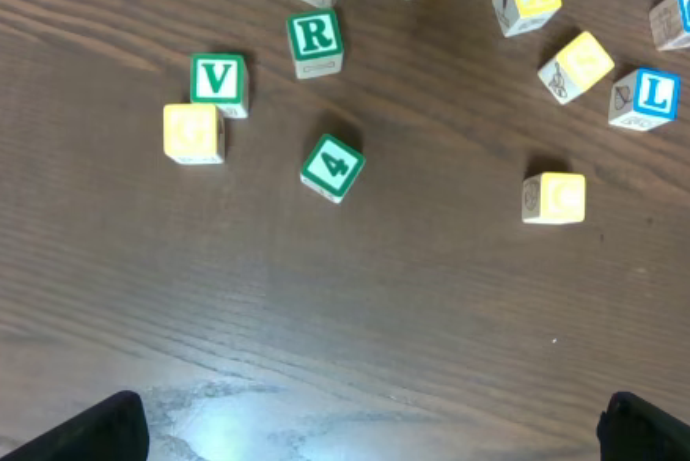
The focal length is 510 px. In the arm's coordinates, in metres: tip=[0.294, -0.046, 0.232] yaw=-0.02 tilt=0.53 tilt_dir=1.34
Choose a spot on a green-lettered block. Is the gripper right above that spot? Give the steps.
Green-lettered block: at (332, 167)
Going straight down, the gripper lands at: (321, 315)
Gap right in the picture ≈ 0.004 m
Gap up in the picture ≈ 0.091 m
Picture right, in the arm's axes = (cos(yaw), sin(yaw)) = (cos(-0.02), sin(-0.02)) = (1.000, -0.020)
Picture up, in the arm's axes = (-sin(yaw), cos(yaw)) = (0.020, 1.000)
Move = gap right × picture right + gap up × picture up = 0.004 × (1.000, -0.020) + 0.091 × (0.020, 1.000) = (0.006, 0.091) m
New position = tip + move = (0.294, -0.046) + (0.006, 0.091) = (0.300, 0.045) m
Length of the move = √(0.006² + 0.091²) = 0.091 m
Lined up (within 0.02 m)? 0.091 ≥ 0.02, so no
